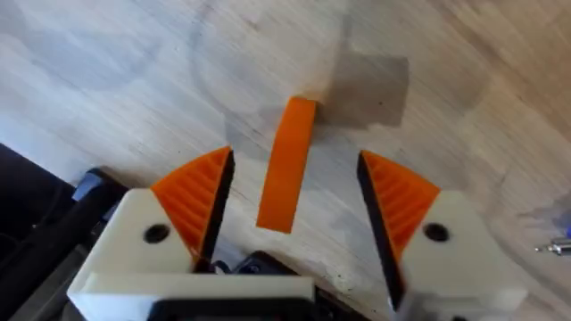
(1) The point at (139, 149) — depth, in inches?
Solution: 10.9
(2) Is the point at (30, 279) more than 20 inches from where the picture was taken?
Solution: no
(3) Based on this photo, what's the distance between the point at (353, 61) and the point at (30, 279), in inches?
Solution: 10.5
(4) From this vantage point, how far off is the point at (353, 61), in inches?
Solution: 8.2
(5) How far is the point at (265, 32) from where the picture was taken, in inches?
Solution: 8.2
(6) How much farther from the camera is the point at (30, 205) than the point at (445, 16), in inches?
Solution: 6.0
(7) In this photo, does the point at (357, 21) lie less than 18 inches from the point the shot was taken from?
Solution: yes
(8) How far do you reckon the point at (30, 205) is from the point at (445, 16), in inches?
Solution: 16.2
